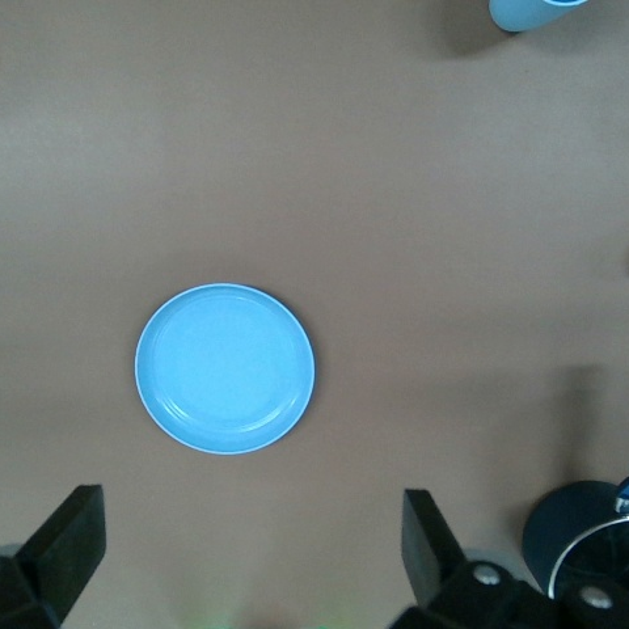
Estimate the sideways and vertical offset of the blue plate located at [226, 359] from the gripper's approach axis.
left 5.9 cm and down 3.6 cm

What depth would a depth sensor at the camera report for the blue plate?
57.3 cm

